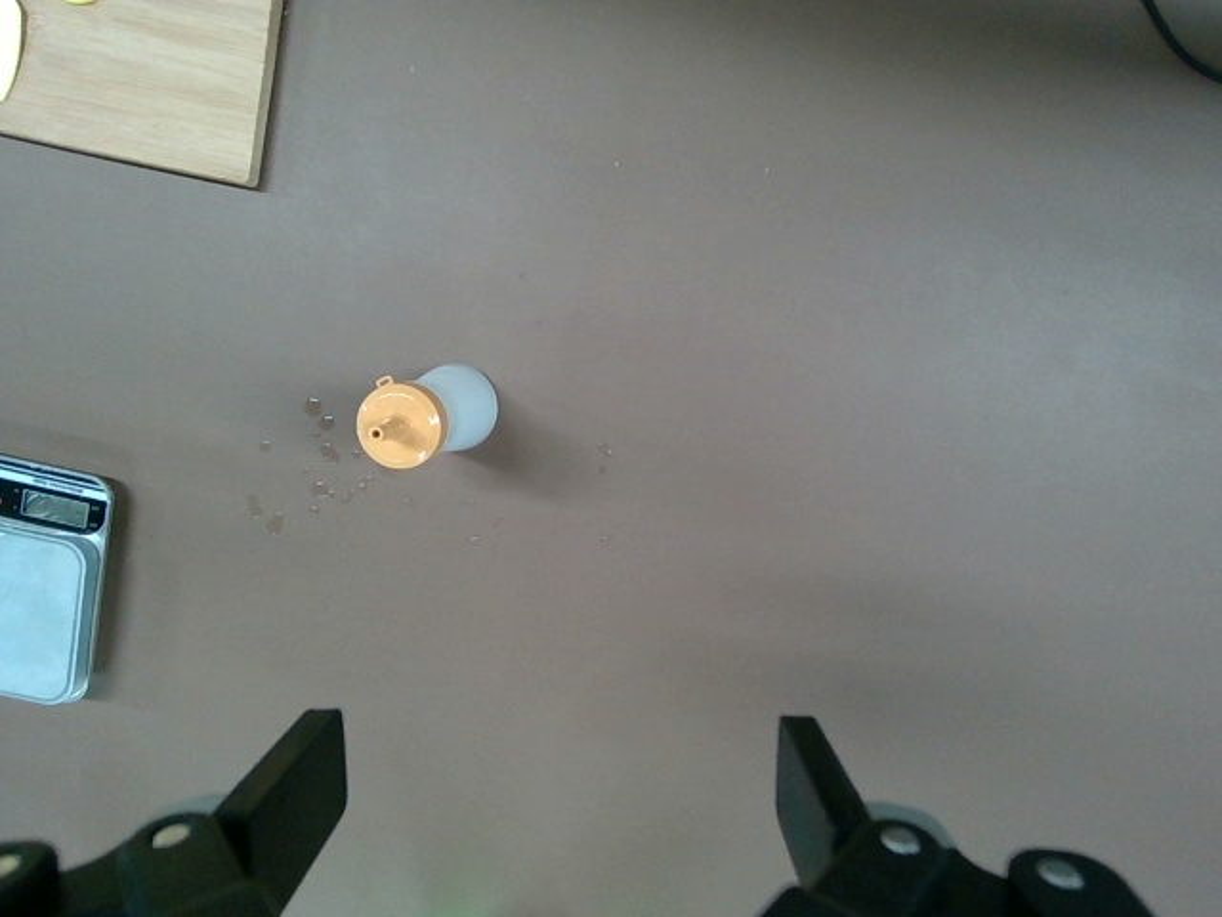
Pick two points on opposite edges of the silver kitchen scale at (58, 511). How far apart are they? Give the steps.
Physical span ≈ 19.7 cm
Edges: (57, 469), (57, 702)
Span in pixels = 702 - 469 = 233 px
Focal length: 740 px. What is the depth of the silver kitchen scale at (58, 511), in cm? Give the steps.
Distance from the camera = focal length × physical span / span in pixels = 740 × 19.7 / 233 = 62.6 cm
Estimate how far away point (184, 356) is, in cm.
60.9
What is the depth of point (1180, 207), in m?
0.582
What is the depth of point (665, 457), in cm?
61.8
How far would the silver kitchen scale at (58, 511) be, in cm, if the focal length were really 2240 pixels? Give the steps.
Distance from the camera = focal length × physical span / span in pixels = 2240 × 19.7 / 233 = 189.4 cm
